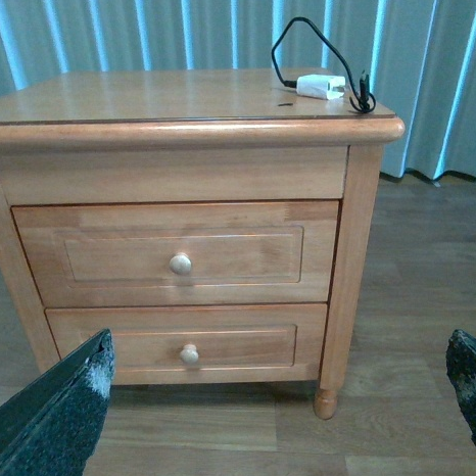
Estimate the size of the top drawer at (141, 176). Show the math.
Real span ≈ 37.1 cm
Edges: (0, 179), (345, 172)
Span in pixels = √((345 - 0)² + (179 - 172)²) = 345 px
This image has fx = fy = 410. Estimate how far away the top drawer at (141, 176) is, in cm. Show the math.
Distance from the camera = focal length · real span / span in pixels = 410 · 37.1 / 345 = 44.1 cm
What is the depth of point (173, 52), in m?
1.399
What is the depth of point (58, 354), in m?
0.573
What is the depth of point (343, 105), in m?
0.446
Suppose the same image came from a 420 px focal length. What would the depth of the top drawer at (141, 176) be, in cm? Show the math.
Distance from the camera = focal length · real span / span in pixels = 420 · 37.1 / 345 = 45.2 cm
